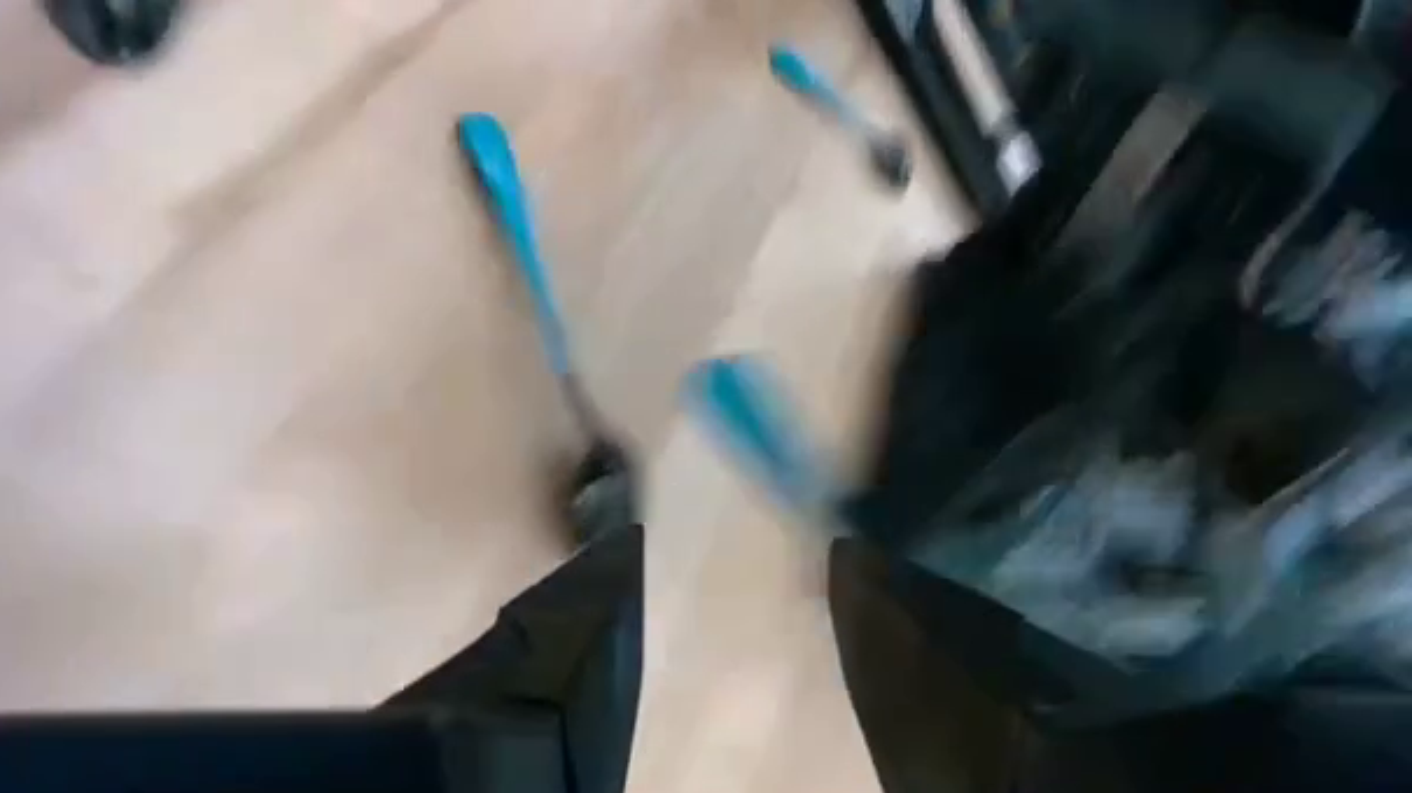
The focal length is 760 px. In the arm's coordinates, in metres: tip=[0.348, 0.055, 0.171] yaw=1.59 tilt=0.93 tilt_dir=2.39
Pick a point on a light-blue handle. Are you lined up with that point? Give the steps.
Light-blue handle: pixel (481, 131)
Spot straight below the gripper: (316, 587)
Gap right in the picture: about 0.037 m
Gap up in the picture: about 0.173 m
Picture right, in the arm's axes = (cos(yaw), sin(yaw)) = (cos(1.59), sin(1.59)) = (-0.019, 1.000)
Picture up, in the arm's axes = (-sin(yaw), cos(yaw)) = (-1.000, -0.019)
Move = gap right * picture right + gap up * picture up = 0.037 * (-0.019, 1.000) + 0.173 * (-1.000, -0.019) = (-0.174, 0.034) m
Target = tip + move = (0.348, 0.055) + (-0.174, 0.034) = (0.174, 0.089) m
Length of the move = sqrt((-0.174)^2 + 0.034^2) = 0.177 m
Lined up (within 0.02 m)? 0.177 >= 0.02, so no
